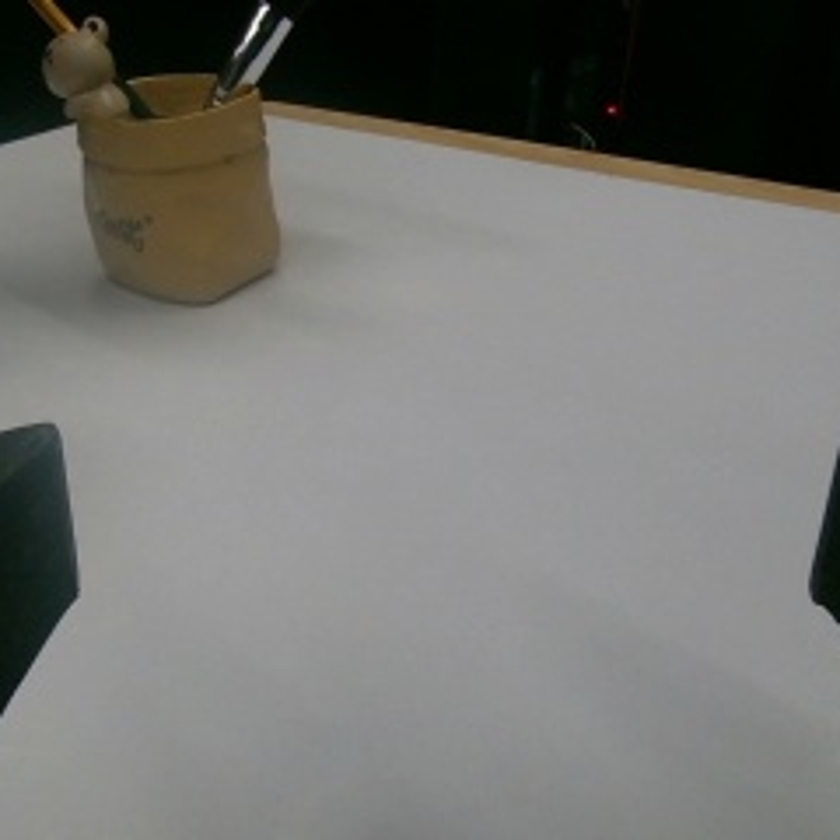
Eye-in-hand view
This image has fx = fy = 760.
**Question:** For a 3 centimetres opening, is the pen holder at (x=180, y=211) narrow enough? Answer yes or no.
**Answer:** no

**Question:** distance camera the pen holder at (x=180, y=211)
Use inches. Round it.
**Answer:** 12 inches

